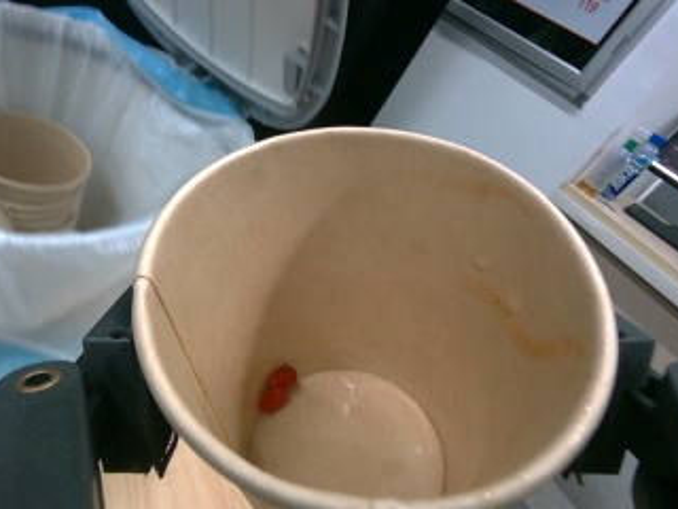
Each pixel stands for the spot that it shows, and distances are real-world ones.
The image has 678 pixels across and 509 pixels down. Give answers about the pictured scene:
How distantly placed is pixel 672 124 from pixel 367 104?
89.7 centimetres

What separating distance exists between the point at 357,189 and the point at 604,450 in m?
0.069

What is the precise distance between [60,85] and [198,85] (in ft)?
0.322

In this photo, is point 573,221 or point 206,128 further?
point 573,221

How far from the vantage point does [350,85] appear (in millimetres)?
1410

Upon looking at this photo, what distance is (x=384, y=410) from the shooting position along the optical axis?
5.92 inches

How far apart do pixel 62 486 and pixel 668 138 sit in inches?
71.96

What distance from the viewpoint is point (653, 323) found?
121.0 cm

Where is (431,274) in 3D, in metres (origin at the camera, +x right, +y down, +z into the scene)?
(0.023, 0.005, 0.119)

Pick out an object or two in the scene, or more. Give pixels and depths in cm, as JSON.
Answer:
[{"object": "cup", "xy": [376, 264], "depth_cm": 12.8}, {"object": "lid", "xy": [248, 41], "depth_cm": 25.2}, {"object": "stacked cups", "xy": [20, 164], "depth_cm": 29.1}]

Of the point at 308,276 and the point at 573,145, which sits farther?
the point at 573,145

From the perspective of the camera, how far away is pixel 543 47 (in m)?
1.322

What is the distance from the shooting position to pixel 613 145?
49.55 inches

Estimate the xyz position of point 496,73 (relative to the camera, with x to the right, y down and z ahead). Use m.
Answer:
(0.467, -0.540, 1.404)

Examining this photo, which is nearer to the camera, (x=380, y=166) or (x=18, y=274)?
(x=380, y=166)

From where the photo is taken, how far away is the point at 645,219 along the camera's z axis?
142.6 centimetres

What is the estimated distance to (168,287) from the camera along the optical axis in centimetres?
7.9

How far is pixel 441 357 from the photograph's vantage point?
0.131 metres
